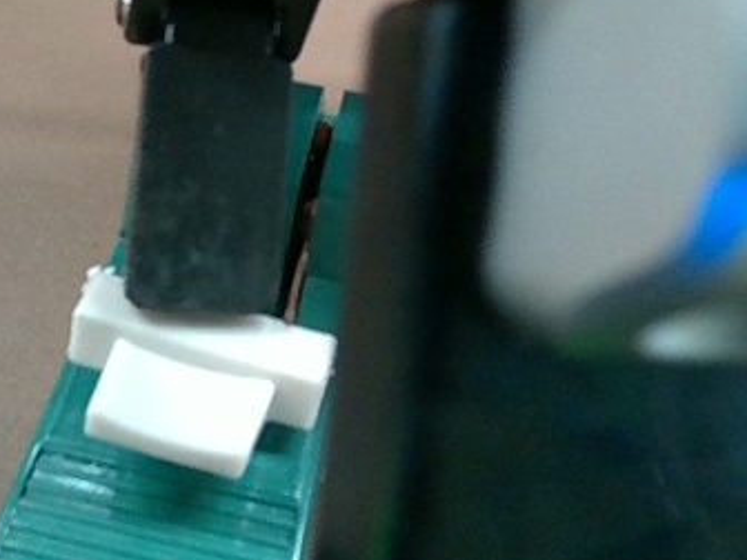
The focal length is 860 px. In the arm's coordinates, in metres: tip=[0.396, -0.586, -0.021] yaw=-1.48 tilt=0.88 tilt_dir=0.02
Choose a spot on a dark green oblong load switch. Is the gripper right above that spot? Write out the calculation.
Dark green oblong load switch: at (141, 545)
Where the gripper would land: (237, 501)
Error right in the image ≈ -0.014 m
Error up in the image ≈ -0.025 m
Image right, in the arm's axes = (cos(yaw), sin(yaw)) = (cos(-1.48), sin(-1.48)) = (0.091, -0.996)
Image up, in the arm's axes = (-sin(yaw), cos(yaw)) = (0.996, 0.091)
Move = error right × image right + error up × image up = -0.014 × (0.091, -0.996) + (-0.025) × (0.996, 0.091) = (-0.026, 0.012) m
Target = tip + move = (0.396, -0.586) + (-0.026, 0.012) = (0.370, -0.574) m
Distance to move = √((-0.026)² + 0.012²) = 0.029 m
Lined up (within 0.02 m)? 0.029 ≥ 0.02, so no
